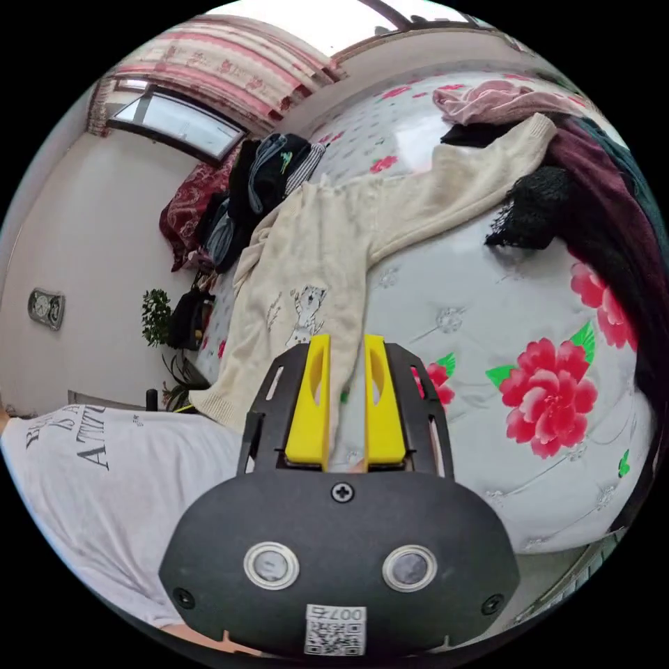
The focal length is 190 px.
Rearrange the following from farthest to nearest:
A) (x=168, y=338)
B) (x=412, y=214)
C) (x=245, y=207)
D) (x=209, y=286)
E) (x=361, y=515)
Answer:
(x=209, y=286) → (x=168, y=338) → (x=245, y=207) → (x=412, y=214) → (x=361, y=515)

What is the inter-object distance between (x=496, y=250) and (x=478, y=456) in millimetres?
282

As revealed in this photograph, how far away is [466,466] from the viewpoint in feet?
0.59

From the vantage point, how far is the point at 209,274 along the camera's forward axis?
4.538 ft

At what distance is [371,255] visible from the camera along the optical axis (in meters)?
0.34

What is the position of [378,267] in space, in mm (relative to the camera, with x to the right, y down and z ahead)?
(78, -136, 337)

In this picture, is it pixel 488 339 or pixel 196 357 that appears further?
pixel 196 357

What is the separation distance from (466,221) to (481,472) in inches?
14.58

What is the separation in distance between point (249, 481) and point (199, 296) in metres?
1.30

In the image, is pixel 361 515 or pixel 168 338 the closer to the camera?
pixel 361 515

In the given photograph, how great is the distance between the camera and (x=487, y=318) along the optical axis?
20.9cm

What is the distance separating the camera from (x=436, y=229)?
0.908ft

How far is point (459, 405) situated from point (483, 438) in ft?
0.17

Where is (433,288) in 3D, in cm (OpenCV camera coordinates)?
(14.7, -8.0, 26.6)

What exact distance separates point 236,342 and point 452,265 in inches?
25.19

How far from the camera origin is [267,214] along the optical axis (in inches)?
26.43

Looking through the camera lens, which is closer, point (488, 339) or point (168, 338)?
point (488, 339)

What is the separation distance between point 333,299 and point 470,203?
31.8cm

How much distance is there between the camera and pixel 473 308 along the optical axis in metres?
0.22

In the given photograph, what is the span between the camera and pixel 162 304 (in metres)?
1.10

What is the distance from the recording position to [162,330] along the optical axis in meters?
1.10

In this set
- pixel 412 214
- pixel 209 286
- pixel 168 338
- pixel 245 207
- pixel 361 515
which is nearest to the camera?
pixel 361 515

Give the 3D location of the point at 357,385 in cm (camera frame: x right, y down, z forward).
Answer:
(3.4, 6.9, 30.4)
